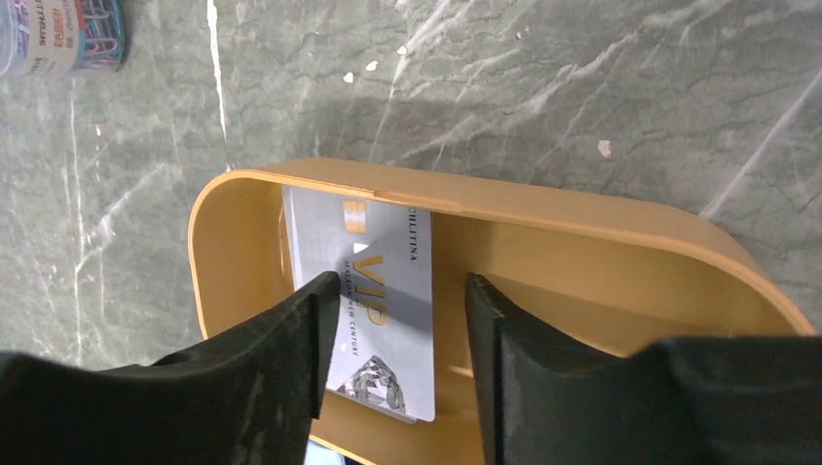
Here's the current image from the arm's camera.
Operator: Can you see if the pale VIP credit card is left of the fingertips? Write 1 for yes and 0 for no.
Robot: 1
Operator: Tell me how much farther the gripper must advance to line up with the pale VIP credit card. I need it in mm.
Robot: 7 millimetres
